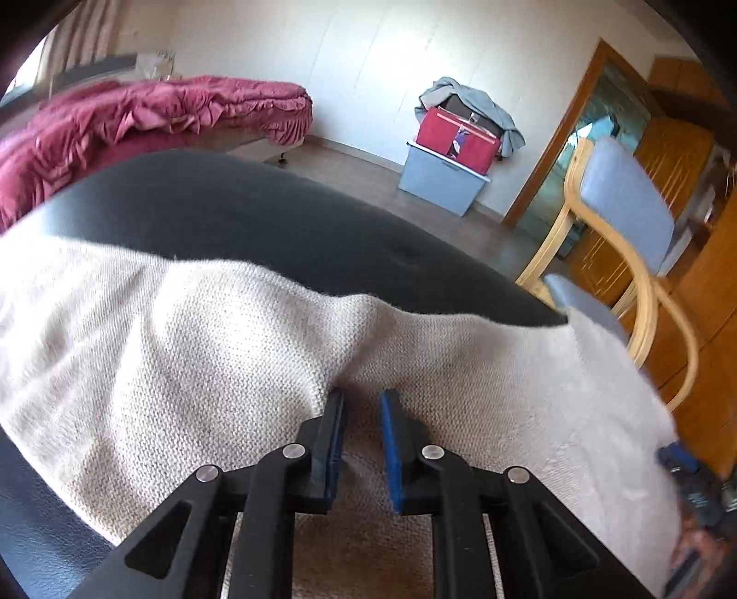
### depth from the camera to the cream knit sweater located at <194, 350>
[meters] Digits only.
0.106

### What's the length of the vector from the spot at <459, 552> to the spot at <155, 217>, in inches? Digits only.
9.6

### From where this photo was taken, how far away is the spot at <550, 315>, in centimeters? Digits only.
22.8

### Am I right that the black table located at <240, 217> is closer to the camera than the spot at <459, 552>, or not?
no

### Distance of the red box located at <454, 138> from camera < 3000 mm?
yes

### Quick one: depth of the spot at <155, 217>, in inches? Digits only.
6.2

